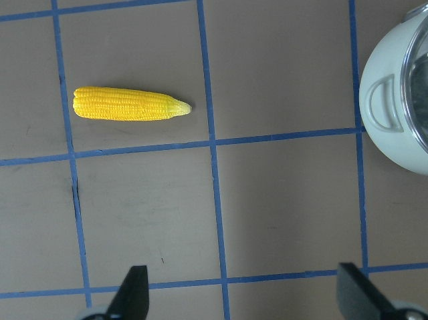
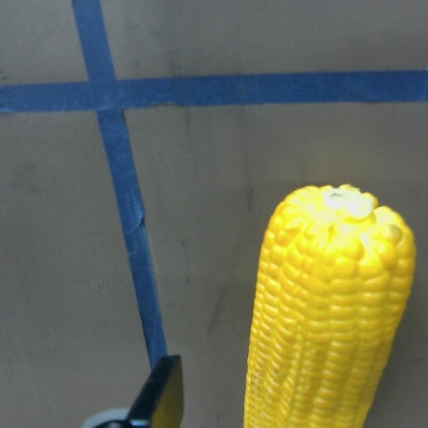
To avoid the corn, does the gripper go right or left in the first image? right
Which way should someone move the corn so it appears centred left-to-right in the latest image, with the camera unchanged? left
